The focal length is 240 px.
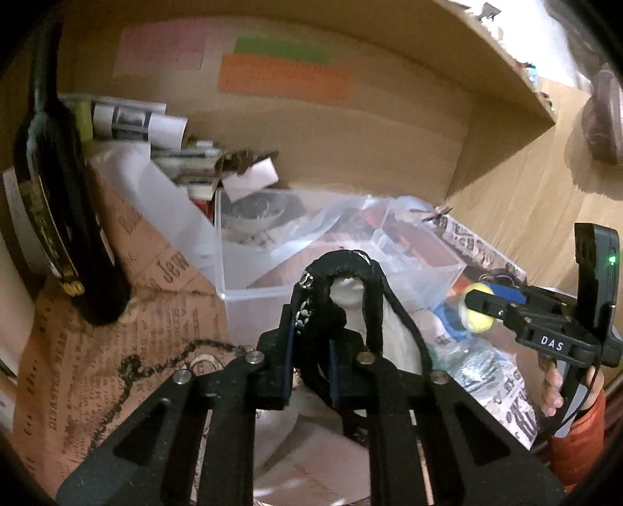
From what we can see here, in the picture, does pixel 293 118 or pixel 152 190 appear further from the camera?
pixel 293 118

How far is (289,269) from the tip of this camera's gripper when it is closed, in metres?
0.159

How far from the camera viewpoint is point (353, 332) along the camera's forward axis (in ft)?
0.318

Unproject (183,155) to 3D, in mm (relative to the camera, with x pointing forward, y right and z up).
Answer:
(222, -141, 107)

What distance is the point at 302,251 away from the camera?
320mm

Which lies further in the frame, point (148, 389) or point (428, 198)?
point (428, 198)

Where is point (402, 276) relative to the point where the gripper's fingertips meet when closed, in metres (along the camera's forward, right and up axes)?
(0.066, 0.079, 0.013)

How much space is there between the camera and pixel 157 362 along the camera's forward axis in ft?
0.508

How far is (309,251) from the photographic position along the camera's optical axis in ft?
1.067

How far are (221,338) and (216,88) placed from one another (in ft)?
1.076

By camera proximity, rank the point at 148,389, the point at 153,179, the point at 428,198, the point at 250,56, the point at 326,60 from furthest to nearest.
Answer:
the point at 428,198
the point at 326,60
the point at 250,56
the point at 153,179
the point at 148,389

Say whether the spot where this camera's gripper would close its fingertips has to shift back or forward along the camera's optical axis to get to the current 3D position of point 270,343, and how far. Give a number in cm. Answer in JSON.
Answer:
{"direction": "back", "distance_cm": 4.3}

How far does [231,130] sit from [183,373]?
1.133 ft

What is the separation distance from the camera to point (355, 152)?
0.399m

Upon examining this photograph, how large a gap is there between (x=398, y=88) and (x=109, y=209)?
462mm

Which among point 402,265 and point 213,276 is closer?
point 213,276

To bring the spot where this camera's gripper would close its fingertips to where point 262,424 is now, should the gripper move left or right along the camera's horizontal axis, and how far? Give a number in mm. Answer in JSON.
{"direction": "left", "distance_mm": 35}

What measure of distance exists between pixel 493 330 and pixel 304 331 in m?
0.305

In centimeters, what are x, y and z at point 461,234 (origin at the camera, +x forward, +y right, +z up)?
(47.9, 35.3, 4.1)

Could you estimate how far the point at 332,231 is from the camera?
374 millimetres

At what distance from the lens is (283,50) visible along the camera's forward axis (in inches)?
10.16

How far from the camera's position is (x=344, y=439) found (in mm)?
135

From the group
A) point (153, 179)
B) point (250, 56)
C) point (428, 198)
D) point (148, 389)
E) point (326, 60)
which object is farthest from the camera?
point (428, 198)

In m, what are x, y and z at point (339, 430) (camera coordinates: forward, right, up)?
(0.141, 0.021, -0.134)

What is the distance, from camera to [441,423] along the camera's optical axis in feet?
0.151

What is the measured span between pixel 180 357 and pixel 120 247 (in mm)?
127

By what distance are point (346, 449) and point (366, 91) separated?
46.5 centimetres
